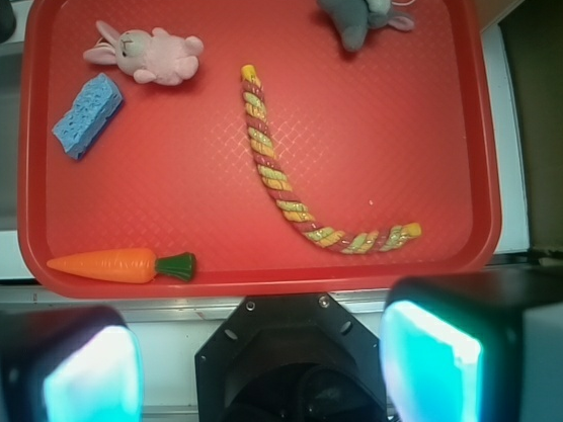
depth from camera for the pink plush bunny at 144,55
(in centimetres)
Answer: It's roughly 26.6 centimetres from the lens.
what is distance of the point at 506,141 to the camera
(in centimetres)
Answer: About 30.1 centimetres from the camera.
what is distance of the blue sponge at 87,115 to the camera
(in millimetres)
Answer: 260 millimetres from the camera.
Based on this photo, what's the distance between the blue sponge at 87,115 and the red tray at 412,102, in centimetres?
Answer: Estimated: 27.6 centimetres.
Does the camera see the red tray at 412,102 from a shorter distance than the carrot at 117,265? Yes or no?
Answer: no
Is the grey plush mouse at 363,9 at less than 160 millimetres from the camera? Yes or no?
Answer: no
